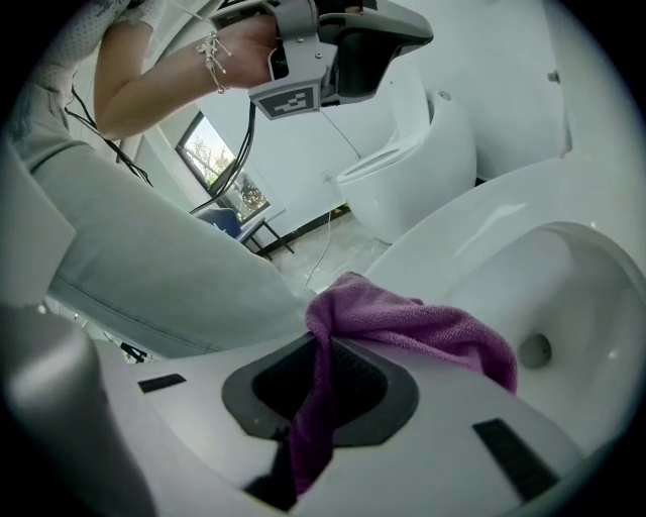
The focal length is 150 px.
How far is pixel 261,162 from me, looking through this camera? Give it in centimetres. Around 120.5 centimetres.
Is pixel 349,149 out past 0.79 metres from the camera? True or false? True.
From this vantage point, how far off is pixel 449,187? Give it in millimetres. 479 millimetres.
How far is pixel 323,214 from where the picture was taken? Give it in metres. 1.473 metres or so.
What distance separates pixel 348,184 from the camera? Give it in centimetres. About 62.1 centimetres.
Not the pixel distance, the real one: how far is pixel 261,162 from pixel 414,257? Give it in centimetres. It comes to 154.4 centimetres.
